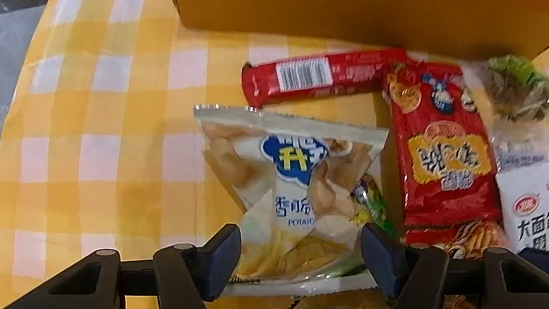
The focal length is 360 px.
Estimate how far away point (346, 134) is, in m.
0.178
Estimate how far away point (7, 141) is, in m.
0.196
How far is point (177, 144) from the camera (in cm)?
21.6
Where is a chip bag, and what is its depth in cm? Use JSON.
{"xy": [294, 171], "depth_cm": 15.2}
